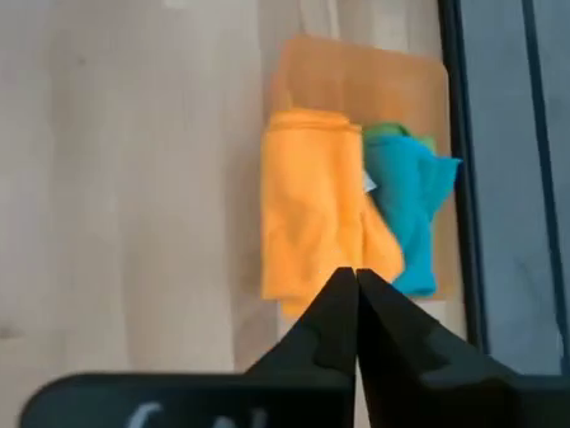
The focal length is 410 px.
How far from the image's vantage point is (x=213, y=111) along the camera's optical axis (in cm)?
39.7

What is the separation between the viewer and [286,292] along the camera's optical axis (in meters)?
0.307

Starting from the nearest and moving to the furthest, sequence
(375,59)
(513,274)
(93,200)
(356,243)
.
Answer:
(356,243) < (93,200) < (375,59) < (513,274)

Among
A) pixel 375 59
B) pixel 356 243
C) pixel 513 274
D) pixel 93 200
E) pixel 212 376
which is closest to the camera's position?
pixel 212 376

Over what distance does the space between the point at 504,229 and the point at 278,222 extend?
1.349 meters

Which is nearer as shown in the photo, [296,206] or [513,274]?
[296,206]

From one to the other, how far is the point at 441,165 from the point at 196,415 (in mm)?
372

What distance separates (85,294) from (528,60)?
5.565ft

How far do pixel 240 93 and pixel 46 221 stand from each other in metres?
0.203

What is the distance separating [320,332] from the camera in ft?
0.220

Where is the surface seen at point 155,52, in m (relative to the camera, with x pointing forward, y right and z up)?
(0.382, -0.116, 0.145)

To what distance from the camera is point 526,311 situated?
56.54 inches

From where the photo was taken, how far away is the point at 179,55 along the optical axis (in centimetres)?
38.9

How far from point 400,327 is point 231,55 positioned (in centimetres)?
38.2

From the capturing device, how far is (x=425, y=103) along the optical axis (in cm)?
46.1

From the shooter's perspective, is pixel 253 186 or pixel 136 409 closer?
pixel 136 409

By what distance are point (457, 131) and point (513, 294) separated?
1204mm

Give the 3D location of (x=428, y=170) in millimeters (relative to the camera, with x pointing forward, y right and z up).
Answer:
(359, 128, 39)

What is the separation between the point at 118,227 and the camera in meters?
0.368

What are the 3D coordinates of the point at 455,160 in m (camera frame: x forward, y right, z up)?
(0.382, 0.163, 0.051)

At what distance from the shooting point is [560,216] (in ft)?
4.906

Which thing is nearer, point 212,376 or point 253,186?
point 212,376

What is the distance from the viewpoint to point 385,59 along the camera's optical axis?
0.456m
